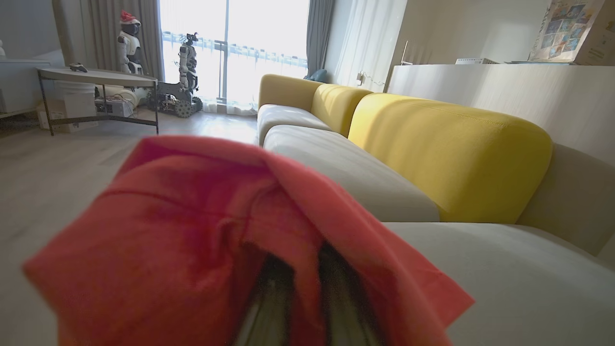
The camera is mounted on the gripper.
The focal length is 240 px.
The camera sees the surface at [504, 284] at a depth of 436 mm.
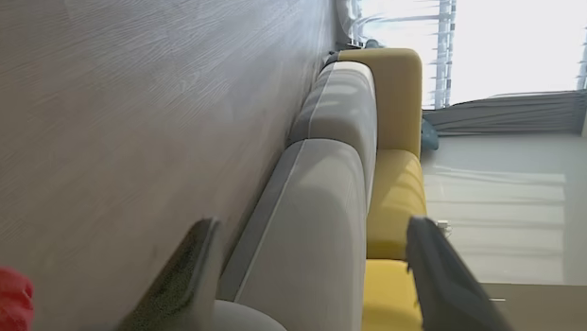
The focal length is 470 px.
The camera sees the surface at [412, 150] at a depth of 3102 mm.
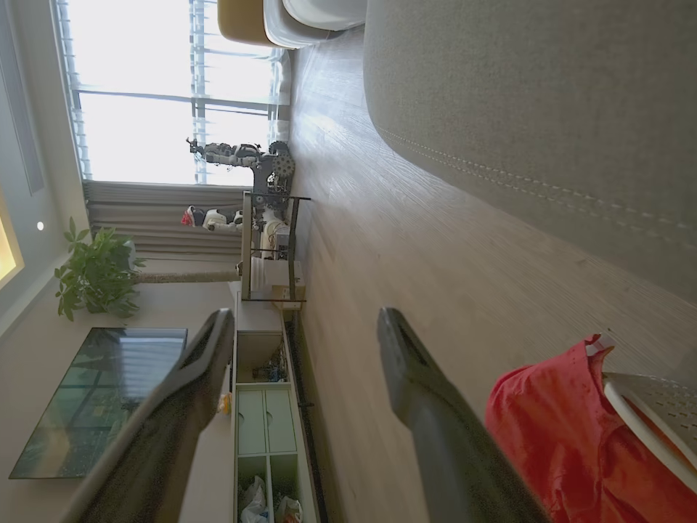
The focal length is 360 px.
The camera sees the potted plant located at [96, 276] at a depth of 2697 mm.
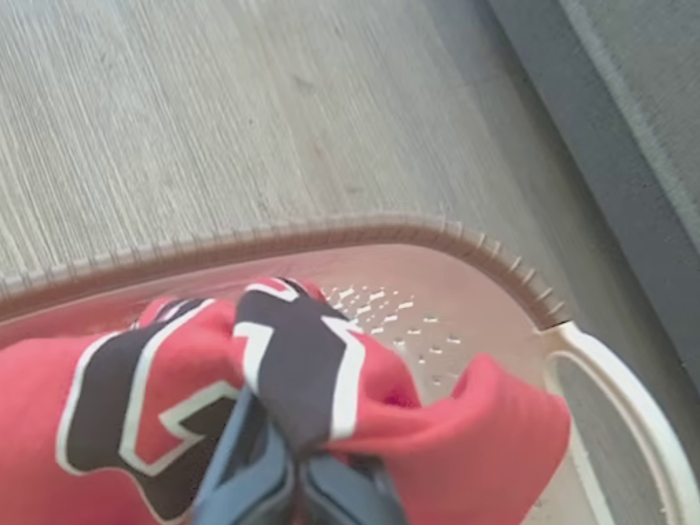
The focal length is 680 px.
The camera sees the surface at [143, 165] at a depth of 378 mm.
